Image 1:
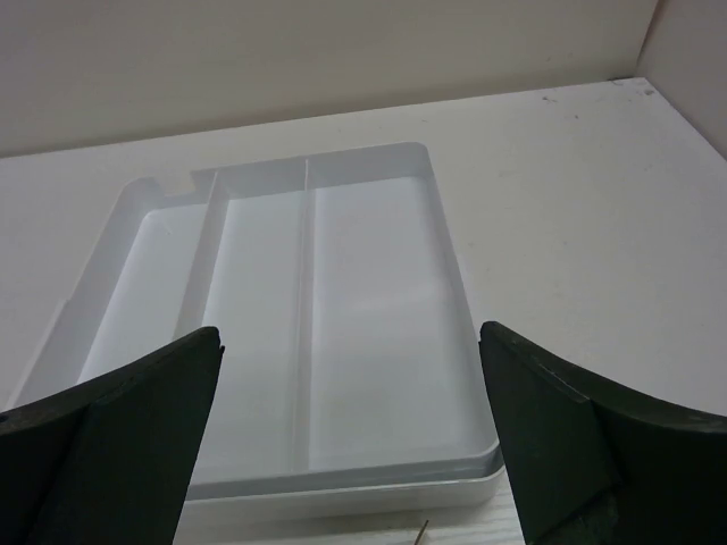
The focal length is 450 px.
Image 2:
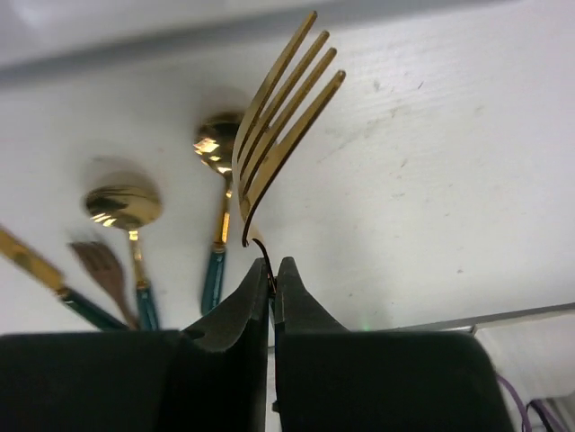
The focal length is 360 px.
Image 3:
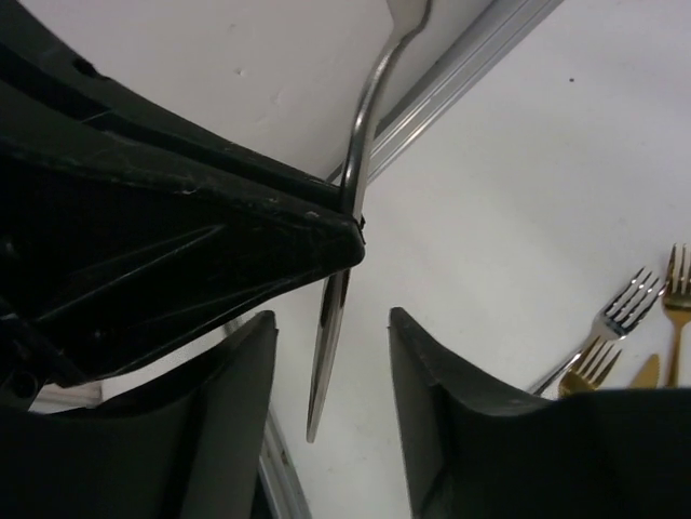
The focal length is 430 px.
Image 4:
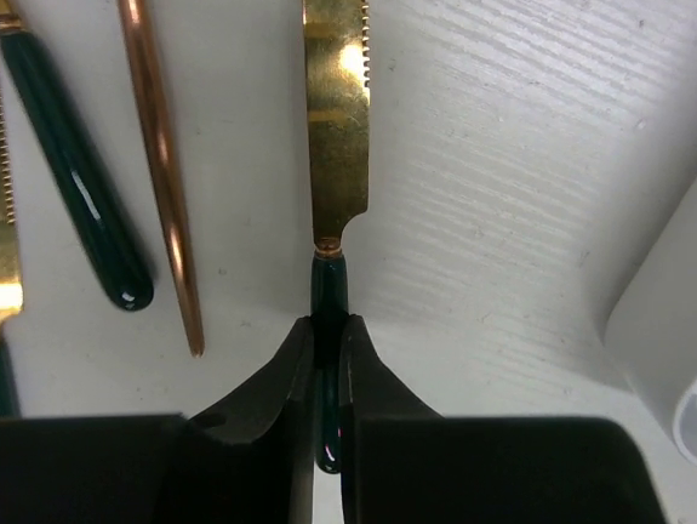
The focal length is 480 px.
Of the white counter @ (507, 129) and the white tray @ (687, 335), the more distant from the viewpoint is the white counter.
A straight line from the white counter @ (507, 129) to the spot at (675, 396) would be 8.1 cm long.
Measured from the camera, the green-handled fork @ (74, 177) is 14.1 cm away.
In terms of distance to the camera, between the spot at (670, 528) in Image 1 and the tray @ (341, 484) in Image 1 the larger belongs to the tray @ (341, 484) in Image 1.
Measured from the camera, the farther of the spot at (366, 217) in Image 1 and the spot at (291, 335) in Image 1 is the spot at (366, 217) in Image 1.
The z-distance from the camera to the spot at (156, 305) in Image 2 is 29.0 cm.
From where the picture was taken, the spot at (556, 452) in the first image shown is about 9.0 cm away.
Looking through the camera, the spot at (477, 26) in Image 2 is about 15.7 cm away.
